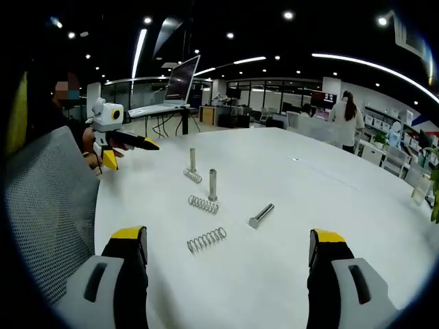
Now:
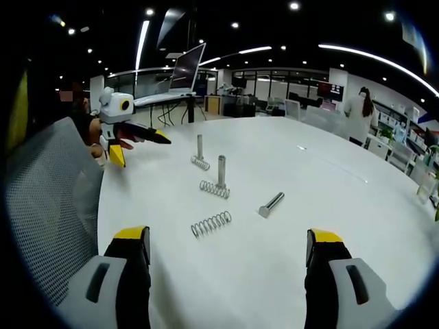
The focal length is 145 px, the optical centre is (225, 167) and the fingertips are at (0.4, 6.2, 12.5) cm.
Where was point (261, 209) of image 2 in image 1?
[251, 220]
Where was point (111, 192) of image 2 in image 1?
[106, 203]
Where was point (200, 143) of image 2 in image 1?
[193, 156]
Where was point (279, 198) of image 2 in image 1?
[268, 209]
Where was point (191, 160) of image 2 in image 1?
[184, 173]
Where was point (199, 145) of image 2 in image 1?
[192, 158]
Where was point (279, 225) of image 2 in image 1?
[270, 236]
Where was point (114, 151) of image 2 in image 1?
[107, 155]
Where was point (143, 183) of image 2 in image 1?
[137, 194]
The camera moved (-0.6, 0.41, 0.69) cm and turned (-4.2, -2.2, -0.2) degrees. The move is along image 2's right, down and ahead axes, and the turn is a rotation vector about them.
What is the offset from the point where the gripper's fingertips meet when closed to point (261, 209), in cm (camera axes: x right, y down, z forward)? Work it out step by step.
In image 1: (251, 220)
Lens distortion: small
With the camera's turn undone = (251, 220) rotated by (4.2, 2.2, 0.2) degrees = (256, 209)
Disparity in x = 256 − 261 = -5 px, too small to triangulate
Depth ≈ 19.8 cm
Right of the camera ≈ 5.2 cm
Down from the camera ≈ 6.0 cm
Offset = (right, down, depth) − fingertips = (5.2, 6.0, 19.8) − (0.4, 6.2, 12.5) = (4.8, -0.2, 7.3) cm
Would closing now pinch that exact spot? no
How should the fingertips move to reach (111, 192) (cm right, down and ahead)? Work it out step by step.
In image 1: (106, 203)
Lens distortion: too large to triangulate
Depth ≈ 21.0 cm
Right of the camera ≈ -21.6 cm
Down from the camera ≈ 4.9 cm
Offset = (right, down, depth) − fingertips = (-21.6, 4.9, 21.0) − (0.4, 6.2, 12.5) = (-22.0, -1.3, 8.5) cm
Would closing now pinch that exact spot? no
